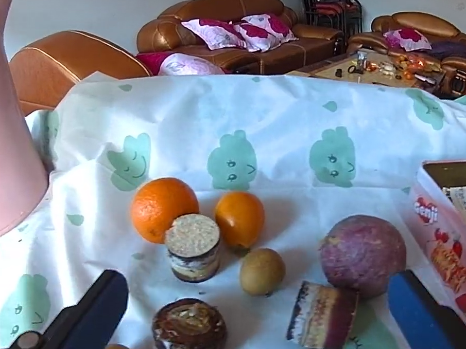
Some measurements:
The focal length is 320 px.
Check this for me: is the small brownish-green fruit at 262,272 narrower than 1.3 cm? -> No.
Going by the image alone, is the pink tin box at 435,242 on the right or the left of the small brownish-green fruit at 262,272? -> Right.
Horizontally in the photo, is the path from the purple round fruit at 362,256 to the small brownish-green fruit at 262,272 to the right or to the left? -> Left.
